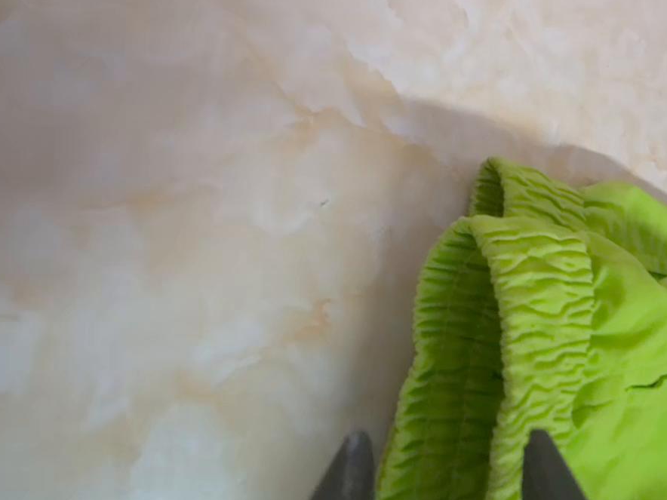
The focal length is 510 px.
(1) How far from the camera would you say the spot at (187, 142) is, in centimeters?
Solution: Around 14.5 centimeters.
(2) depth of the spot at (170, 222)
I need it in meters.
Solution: Close to 0.147 meters.
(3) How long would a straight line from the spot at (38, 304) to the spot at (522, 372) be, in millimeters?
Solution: Straight line: 117 millimeters.
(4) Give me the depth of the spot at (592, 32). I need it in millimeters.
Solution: The camera is 209 millimeters from the spot at (592, 32).
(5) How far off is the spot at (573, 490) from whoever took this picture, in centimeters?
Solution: I'd estimate 7.5 centimeters.
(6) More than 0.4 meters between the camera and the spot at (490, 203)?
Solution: No
